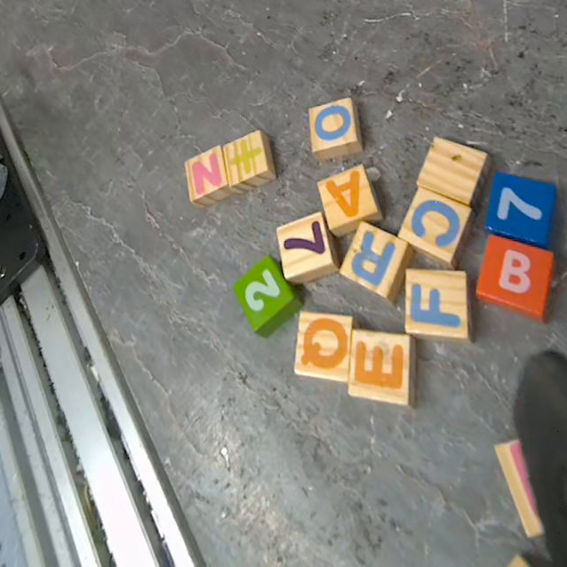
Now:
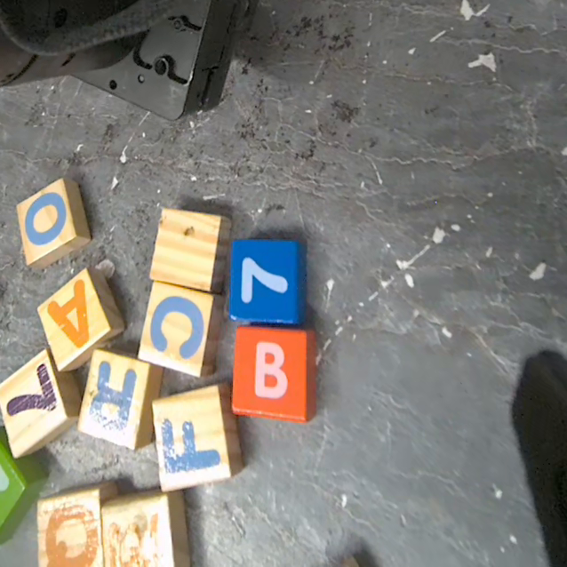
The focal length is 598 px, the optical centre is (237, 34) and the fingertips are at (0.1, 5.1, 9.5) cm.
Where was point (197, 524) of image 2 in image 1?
[425, 371]
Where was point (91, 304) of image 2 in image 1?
[363, 189]
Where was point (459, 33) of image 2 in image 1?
out of view
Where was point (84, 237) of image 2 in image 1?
[360, 146]
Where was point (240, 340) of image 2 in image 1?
[491, 244]
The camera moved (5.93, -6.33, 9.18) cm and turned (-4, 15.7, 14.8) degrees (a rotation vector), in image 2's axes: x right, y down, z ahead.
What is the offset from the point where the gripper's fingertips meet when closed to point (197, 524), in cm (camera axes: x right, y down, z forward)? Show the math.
In image 1: (425, 371)
Lens distortion: small
Without the rotation = (425, 371) rotated by (4, -15.7, -14.8) degrees = (320, 267)
Shift in y = 267 − 524 = -257 px
Pixels from centre = 267 − 34 = 233 px
Depth = (focal length × move down − pixels from centre × move ahead) / shift = (598 × (-6.33) − 233 × 9.18) / (-257) = (-3785.34 − 2138.94) / (-257) = -5924.28 / (-257) = 23.1 cm
Right of the camera ≈ -1.5 cm
Down from the camera ≈ 17.7 cm
Offset = (right, down, depth) − fingertips = (-1.5, 17.7, 23.1) − (0.1, 5.1, 9.5) = (-1.6, 12.6, 13.6) cm
Is that point where the fingertips would close? no
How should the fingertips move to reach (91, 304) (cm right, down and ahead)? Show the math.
In image 1: (363, 189)
Lens distortion: small
Without the rotation = (363, 189) rotated by (4, -15.7, -14.8) degrees = (227, 127)
Shift in y = 127 − 304 = -177 px
Pixels from centre = 127 − 34 = 93 px
Depth = (focal length × move down − pixels from centre × move ahead) / shift = (598 × (-6.33) − 93 × 9.18) / (-177) = (-3785.34 − 853.74) / (-177) = -4639.08 / (-177) = 26.2 cm
Right of the camera ≈ -6.4 cm
Down from the camera ≈ 11.0 cm
Offset = (right, down, depth) − fingertips = (-6.4, 11.0, 26.2) − (0.1, 5.1, 9.5) = (-6.5, 5.9, 16.7) cm
Is that point where the fingertips would close? no
